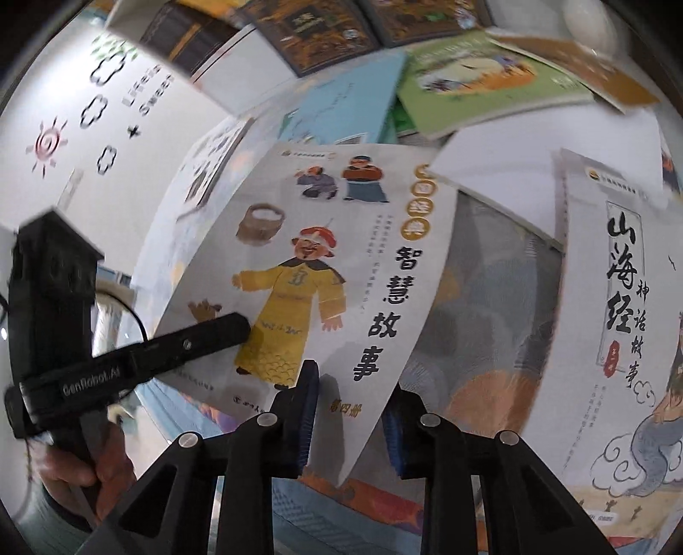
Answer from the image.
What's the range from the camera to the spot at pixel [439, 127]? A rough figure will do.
about 16 centimeters

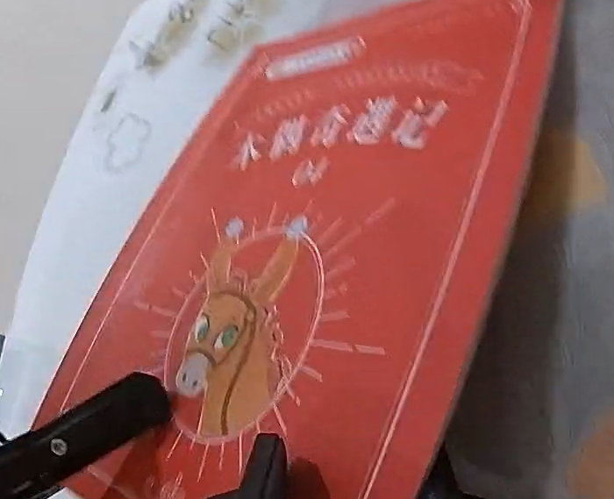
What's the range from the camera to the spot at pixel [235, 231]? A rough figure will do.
about 19 centimeters

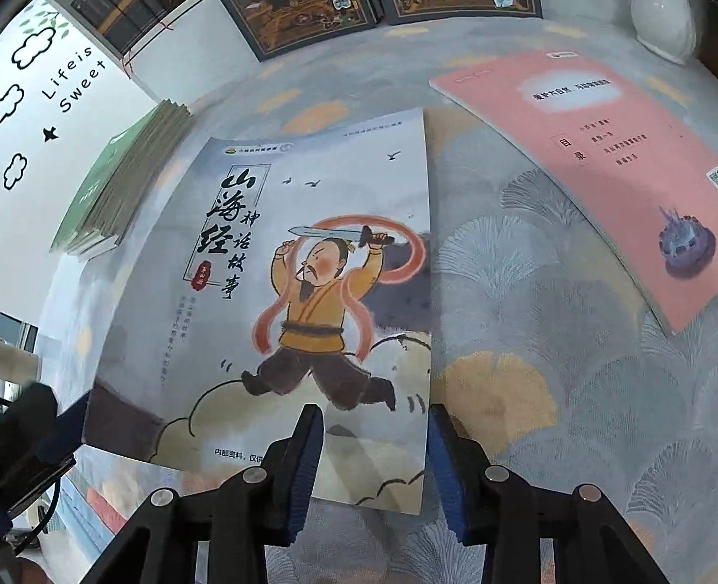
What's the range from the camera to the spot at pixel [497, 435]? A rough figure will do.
about 10 centimeters

